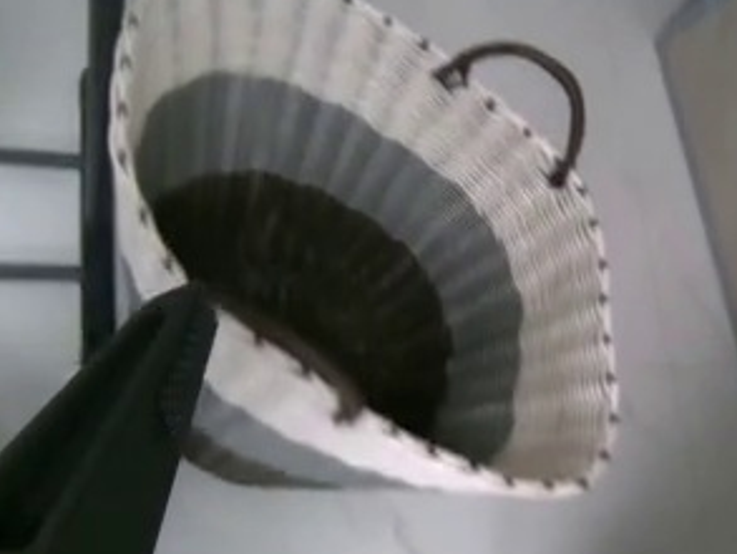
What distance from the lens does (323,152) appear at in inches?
35.84

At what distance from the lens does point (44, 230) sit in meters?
1.022

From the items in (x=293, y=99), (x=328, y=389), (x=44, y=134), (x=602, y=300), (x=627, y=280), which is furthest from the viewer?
(x=627, y=280)

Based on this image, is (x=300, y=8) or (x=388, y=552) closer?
(x=300, y=8)

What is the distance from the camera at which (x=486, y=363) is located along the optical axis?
2.848 ft

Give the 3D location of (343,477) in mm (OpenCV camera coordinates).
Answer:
(-22, 192, 782)

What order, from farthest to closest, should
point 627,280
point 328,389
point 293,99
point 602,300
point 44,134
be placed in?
point 627,280
point 44,134
point 293,99
point 602,300
point 328,389

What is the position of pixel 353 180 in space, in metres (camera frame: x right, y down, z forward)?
(-0.014, -0.107, 0.924)

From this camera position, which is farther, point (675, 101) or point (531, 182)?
point (675, 101)

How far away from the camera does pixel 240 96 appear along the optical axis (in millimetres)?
852

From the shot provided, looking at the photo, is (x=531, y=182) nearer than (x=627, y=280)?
Yes

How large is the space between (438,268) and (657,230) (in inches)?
22.41

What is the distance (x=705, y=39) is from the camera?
142.6cm

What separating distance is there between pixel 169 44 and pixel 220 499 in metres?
0.526

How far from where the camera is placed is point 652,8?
1.516 metres

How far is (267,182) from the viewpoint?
97.2 centimetres

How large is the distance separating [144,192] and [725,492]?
0.969 meters

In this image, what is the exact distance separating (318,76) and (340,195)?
178mm

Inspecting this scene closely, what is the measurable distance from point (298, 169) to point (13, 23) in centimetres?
43.7

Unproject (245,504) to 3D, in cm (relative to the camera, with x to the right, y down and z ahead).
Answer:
(-14.6, 27.4, 98.9)

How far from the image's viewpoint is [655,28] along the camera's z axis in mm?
1503

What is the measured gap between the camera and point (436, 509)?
1061 mm

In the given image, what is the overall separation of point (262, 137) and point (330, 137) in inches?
3.10
